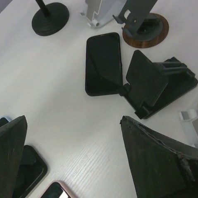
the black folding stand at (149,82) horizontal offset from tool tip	right 10.8cm
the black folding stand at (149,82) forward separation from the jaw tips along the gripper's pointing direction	10.0cm
